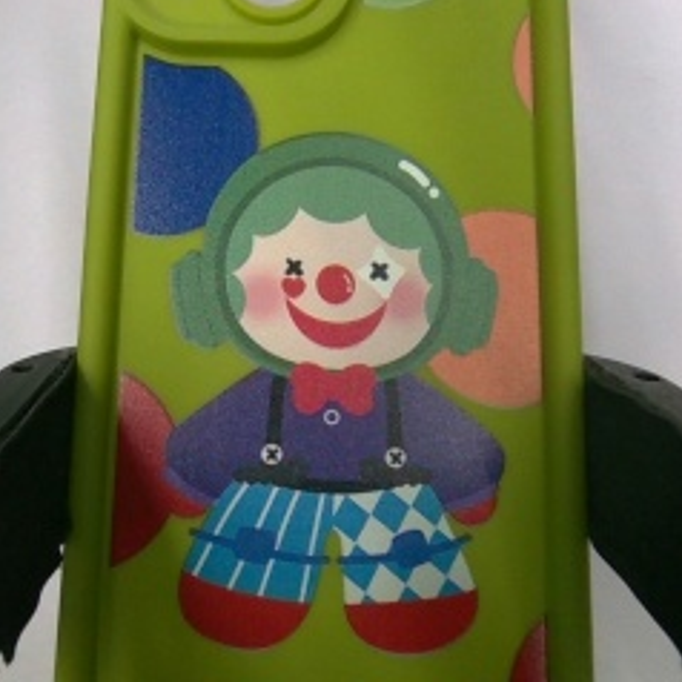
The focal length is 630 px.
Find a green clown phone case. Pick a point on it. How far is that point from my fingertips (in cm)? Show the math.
Where the fingertips would meet: pixel (309, 374), depth ≈ 11.2 cm
Green clown phone case: pixel (330, 531), depth ≈ 7.8 cm
Forward = object depth - fingertip depth = 7.8 - 11.2 = -3.4 cm
Right of the fingertips ≈ 0.0 cm
Down from the fingertips ≈ 1.8 cm
Total distance = sqrt(forward^2 + right^2 + down^2) = sqrt((-3.4)^2 + 0.0^2 + 1.8^2) = 3.8 cm
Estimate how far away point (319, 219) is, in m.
0.084
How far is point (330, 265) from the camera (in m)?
0.083
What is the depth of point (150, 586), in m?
0.076
